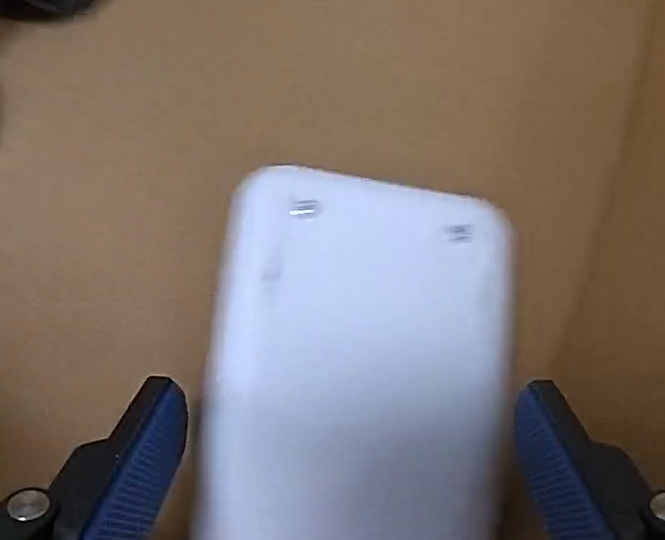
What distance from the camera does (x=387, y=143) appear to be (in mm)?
173

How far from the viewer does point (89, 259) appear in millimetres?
151

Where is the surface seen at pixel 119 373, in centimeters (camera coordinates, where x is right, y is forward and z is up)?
(-5.5, 14.7, -2.7)

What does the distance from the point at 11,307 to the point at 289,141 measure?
0.299 ft

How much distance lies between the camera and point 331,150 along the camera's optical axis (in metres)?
0.17

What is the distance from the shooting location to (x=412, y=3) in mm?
185

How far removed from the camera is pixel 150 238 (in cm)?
15.5

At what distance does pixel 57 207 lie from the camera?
5.97 inches

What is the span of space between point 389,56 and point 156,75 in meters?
0.07

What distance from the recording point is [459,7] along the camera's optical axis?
0.619 feet

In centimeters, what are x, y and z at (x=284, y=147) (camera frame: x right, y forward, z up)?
(-1.4, 16.6, 3.4)

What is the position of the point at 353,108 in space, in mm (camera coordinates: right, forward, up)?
(6, 173, 48)

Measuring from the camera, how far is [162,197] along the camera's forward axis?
158mm

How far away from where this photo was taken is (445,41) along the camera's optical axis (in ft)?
0.60
